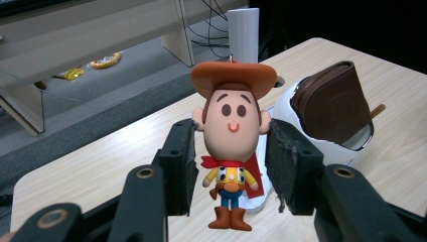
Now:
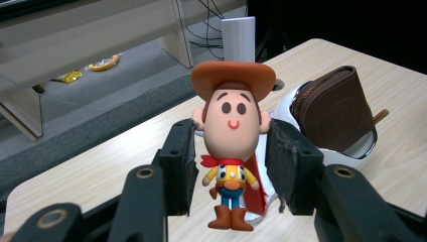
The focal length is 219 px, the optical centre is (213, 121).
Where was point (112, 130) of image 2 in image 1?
[113, 127]
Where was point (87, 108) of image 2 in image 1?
[88, 105]
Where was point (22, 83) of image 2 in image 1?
[25, 78]
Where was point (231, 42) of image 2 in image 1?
[236, 33]
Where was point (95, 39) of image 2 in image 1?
[97, 37]
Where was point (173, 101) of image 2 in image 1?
[174, 99]
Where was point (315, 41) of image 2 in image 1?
[316, 40]
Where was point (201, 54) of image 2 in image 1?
[203, 53]
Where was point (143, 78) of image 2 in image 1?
[144, 76]
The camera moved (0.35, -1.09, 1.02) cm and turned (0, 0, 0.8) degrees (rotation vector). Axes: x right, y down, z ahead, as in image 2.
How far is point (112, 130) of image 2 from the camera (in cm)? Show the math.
Same point in image 1: (113, 127)
Lens distortion: small
With the camera's turn undone = (113, 127) rotated by (0, 0, -0.8) degrees = (113, 128)
Parallax in y = 128 - 130 = -2 px, too small to triangulate
Depth ~ 139.6 cm
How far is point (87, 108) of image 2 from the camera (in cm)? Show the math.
Same point in image 1: (88, 105)
Lens distortion: small
With the camera's turn undone = (88, 105) rotated by (0, 0, -0.8) degrees = (88, 107)
Parallax in x = 88 - 87 = 1 px, too small to triangulate
Depth ~ 159.2 cm
